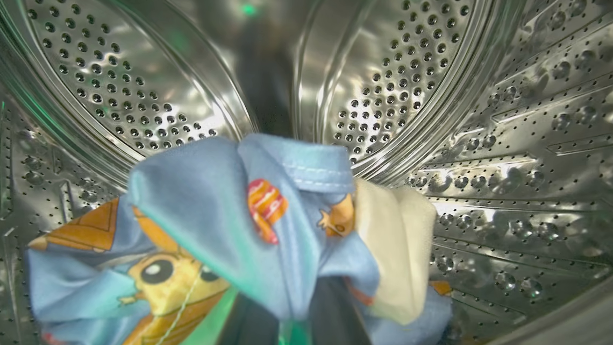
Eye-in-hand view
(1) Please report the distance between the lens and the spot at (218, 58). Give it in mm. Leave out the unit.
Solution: 291
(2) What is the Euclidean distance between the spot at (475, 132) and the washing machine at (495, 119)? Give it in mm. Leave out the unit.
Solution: 24
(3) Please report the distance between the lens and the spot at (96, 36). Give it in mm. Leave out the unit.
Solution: 272
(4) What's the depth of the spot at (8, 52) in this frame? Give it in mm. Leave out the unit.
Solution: 254
